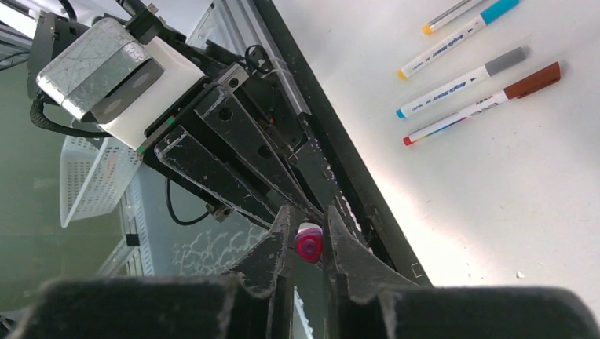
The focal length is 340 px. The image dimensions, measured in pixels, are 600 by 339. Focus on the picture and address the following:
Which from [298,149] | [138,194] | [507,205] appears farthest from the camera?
[138,194]

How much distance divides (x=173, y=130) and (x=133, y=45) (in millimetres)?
51

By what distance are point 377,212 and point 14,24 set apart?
0.402m

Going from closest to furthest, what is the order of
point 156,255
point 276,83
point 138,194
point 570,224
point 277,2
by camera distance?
point 570,224
point 276,83
point 277,2
point 156,255
point 138,194

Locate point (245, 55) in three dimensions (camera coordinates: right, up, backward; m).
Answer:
(-0.082, 0.174, -0.520)

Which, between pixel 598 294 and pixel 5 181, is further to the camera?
pixel 5 181

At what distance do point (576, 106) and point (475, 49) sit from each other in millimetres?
101

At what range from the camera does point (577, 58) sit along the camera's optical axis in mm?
256

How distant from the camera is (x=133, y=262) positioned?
0.753 metres

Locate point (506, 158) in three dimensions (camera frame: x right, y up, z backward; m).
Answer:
(0.177, 0.009, -0.281)

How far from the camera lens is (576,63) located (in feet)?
0.841

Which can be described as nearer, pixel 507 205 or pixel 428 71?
pixel 507 205

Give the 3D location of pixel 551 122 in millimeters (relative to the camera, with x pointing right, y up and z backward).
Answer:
(203, 38, -262)

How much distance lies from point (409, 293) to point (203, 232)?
575mm

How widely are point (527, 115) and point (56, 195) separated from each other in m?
1.114

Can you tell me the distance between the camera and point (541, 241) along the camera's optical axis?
25.5cm

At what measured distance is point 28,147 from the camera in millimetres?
971

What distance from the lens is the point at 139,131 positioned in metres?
0.190

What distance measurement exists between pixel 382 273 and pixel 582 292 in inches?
9.90

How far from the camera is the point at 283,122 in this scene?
467mm

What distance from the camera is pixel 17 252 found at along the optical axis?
900 mm

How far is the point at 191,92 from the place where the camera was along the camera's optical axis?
194 millimetres

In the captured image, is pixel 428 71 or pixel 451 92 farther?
pixel 428 71
